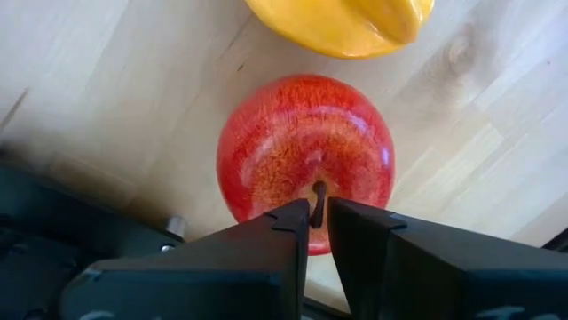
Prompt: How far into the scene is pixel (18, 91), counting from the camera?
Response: 134 mm

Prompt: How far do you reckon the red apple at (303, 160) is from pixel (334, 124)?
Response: 18 mm

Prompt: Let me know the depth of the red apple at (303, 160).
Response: 107 mm

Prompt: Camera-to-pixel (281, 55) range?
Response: 152 mm

